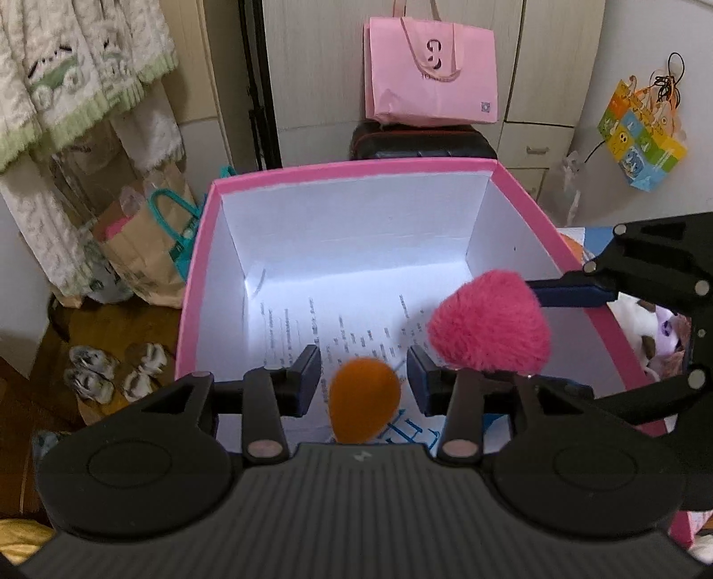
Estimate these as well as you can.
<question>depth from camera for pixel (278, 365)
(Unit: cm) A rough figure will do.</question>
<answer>23 cm</answer>
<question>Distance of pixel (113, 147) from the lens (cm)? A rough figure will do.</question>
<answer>77 cm</answer>
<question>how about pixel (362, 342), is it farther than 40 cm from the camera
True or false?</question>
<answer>false</answer>
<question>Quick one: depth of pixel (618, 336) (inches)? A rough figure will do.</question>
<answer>5 in</answer>
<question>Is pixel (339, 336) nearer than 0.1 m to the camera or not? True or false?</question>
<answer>false</answer>
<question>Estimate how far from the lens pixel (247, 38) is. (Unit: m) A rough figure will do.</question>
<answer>0.74 m</answer>
